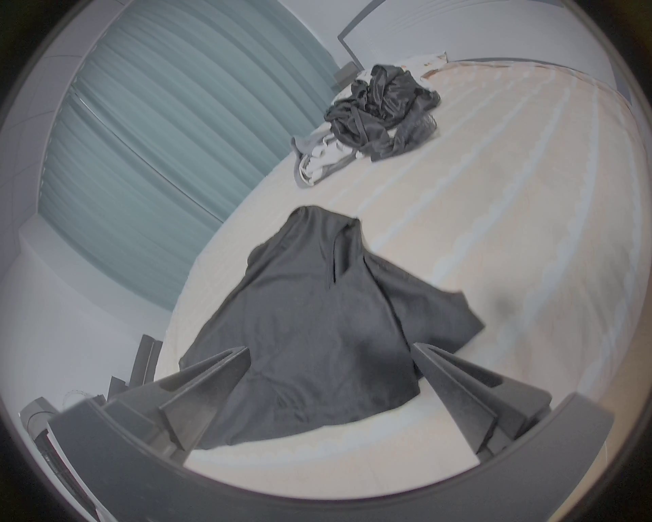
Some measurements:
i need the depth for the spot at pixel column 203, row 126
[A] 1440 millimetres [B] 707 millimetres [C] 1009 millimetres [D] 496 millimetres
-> [C] 1009 millimetres
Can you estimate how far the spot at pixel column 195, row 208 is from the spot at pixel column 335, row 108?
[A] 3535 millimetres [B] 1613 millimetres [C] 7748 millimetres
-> [B] 1613 millimetres
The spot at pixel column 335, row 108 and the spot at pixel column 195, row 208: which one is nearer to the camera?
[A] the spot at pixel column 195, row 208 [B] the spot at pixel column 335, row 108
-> [B] the spot at pixel column 335, row 108
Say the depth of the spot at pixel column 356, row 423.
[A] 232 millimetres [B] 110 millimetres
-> [B] 110 millimetres
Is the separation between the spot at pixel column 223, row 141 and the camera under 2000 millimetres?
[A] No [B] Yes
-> [B] Yes
